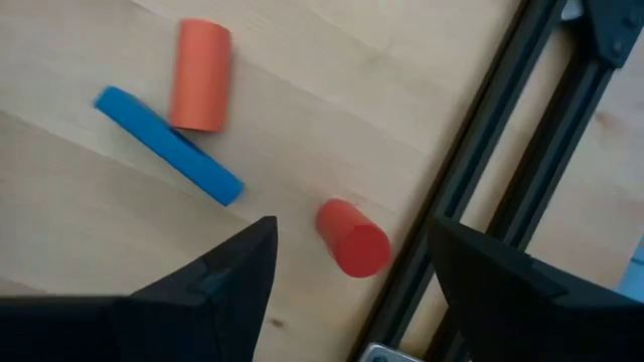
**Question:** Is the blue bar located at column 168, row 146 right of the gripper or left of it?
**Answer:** The blue bar located at column 168, row 146? left.

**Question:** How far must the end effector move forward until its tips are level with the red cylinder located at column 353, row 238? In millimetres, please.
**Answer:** 52 mm more.

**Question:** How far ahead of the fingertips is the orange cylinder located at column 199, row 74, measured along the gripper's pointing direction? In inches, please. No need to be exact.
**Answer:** The orange cylinder located at column 199, row 74 is 4 in ahead.

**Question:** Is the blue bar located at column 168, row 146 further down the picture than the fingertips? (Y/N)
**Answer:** N.

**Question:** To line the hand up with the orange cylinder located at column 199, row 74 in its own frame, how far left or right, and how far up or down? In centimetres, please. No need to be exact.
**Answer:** The gripper should go 8 cm left and 5 cm up.

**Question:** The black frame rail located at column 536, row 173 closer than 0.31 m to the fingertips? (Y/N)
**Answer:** Y

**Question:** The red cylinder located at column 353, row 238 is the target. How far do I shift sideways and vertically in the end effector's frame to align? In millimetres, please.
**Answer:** To center the red cylinder located at column 353, row 238 on the tool axis, the gripper moves 6 mm right and 31 mm down.

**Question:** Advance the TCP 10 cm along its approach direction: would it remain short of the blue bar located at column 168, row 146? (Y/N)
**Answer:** N

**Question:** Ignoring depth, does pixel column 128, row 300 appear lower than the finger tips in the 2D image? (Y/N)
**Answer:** Y.

